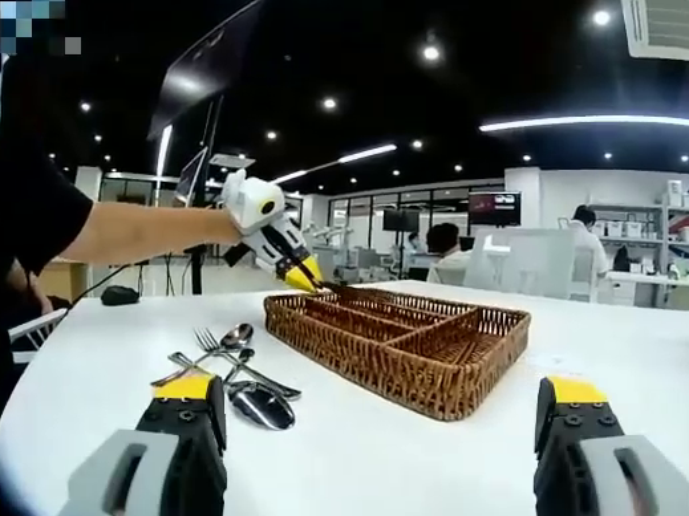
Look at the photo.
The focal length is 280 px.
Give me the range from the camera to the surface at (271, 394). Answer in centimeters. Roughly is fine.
22 cm

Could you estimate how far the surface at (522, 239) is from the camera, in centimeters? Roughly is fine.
93 cm

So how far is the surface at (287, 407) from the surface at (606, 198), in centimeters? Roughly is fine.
533 cm

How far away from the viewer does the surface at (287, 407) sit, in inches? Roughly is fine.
8 in

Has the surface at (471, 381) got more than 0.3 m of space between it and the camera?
no

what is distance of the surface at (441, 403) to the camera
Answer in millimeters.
203 mm

